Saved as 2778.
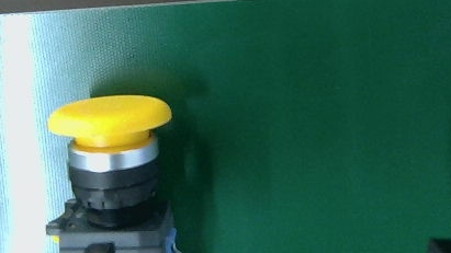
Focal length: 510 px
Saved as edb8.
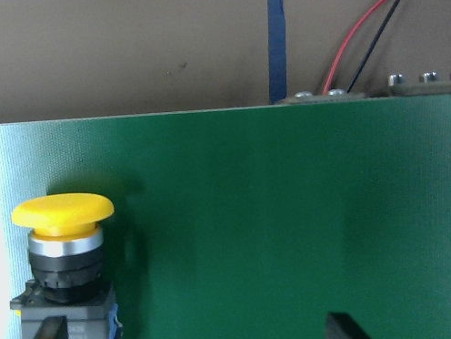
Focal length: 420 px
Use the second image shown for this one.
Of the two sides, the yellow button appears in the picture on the left.
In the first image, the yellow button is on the left.
